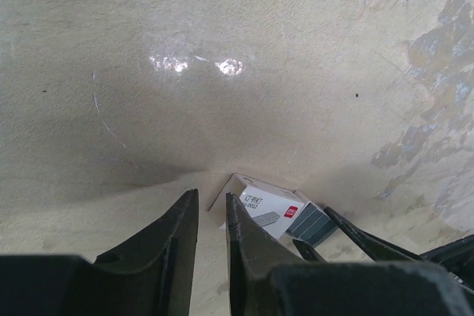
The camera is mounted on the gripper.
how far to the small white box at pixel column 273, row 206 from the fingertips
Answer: 2.0 in
